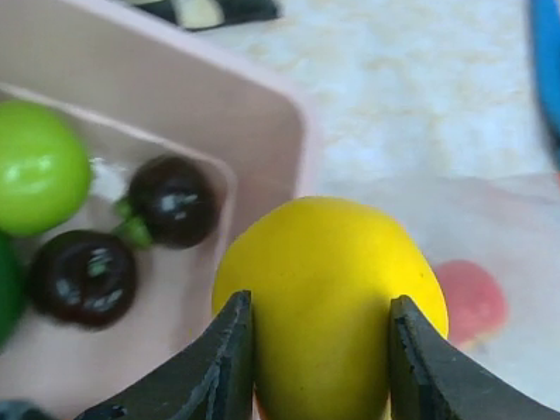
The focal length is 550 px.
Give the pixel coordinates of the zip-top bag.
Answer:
(528, 252)

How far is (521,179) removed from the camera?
0.60 metres

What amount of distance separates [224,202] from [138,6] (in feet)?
0.58

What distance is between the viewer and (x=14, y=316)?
0.32m

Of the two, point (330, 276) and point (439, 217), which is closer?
point (330, 276)

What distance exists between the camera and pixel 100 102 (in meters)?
0.36

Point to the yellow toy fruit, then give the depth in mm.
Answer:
(323, 252), 152 mm

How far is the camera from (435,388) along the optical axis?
0.276ft

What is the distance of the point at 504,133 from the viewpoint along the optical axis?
617mm

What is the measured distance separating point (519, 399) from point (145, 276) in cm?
35.1

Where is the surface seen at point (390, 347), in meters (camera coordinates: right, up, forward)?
(0.027, -0.033, 0.131)

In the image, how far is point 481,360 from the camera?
511 mm

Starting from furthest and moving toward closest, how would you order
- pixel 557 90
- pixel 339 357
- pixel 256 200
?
pixel 557 90 → pixel 256 200 → pixel 339 357

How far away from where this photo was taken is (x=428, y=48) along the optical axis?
0.60 m

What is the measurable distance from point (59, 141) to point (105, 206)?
0.255 feet

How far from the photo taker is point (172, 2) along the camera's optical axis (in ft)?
1.52

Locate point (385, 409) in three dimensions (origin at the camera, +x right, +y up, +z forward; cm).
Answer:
(2.7, -5.0, 13.4)

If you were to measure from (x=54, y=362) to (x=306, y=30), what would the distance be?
36.3 centimetres

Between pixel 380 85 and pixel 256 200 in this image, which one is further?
pixel 380 85

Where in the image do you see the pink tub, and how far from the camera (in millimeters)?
(147, 41), 302 millimeters
